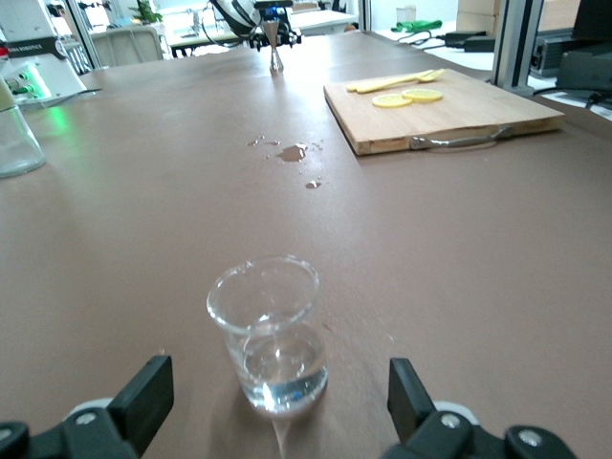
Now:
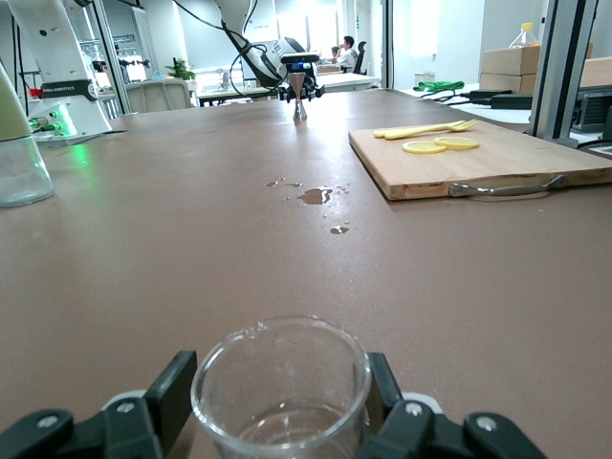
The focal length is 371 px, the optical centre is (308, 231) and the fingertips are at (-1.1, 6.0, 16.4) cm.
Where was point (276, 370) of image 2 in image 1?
[262, 293]
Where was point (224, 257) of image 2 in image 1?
[214, 214]
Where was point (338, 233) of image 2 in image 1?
[312, 188]
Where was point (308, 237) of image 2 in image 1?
[286, 193]
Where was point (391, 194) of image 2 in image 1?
[359, 150]
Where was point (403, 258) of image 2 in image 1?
[365, 207]
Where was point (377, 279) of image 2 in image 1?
[343, 226]
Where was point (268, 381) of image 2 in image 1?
[257, 302]
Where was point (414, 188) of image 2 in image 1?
[379, 144]
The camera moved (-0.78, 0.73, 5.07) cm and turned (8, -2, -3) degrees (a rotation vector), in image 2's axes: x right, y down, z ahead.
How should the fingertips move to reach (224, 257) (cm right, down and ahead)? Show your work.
Same point in image 1: (214, 214)
Lens distortion: small
Without the rotation = (214, 214) rotated by (-8, 2, 3) degrees = (227, 261)
Parallax in y = 261 - 257 = 4 px, too small to triangulate
Estimated depth ≈ 29.4 cm
Right of the camera = (x - centre x) × depth / focal length = (224 - 308) × 29.4 / 371 = -6.7 cm
Down from the camera = (y - centre y) × depth / focal length = (257 - 231) × 29.4 / 371 = 2.1 cm
From the fingertips = (right, down, depth) - fingertips = (-6.7, 2.1, 29.4) - (-1.1, 6.0, 16.4) = (-5.6, -3.9, 13.0) cm
Between the fingers? no
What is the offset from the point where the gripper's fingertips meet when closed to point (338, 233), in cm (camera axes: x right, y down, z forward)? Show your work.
Same point in image 1: (312, 188)
Lens distortion: small, but the point shifts too little to triangulate reliably
Estimated depth ≈ 31.5 cm
Right of the camera = (x - centre x) × depth / focal length = (338 - 308) × 31.5 / 371 = 2.5 cm
Down from the camera = (y - centre y) × depth / focal length = (233 - 231) × 31.5 / 371 = 0.2 cm
From the fingertips = (right, down, depth) - fingertips = (2.5, 0.2, 31.5) - (-1.1, 6.0, 16.4) = (3.6, -5.8, 15.1) cm
Between the fingers? no
